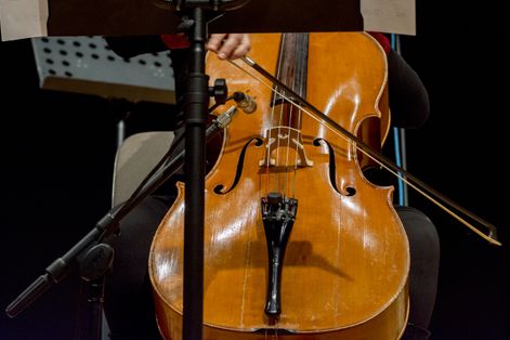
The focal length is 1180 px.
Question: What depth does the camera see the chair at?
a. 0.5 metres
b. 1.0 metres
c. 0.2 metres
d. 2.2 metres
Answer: d.

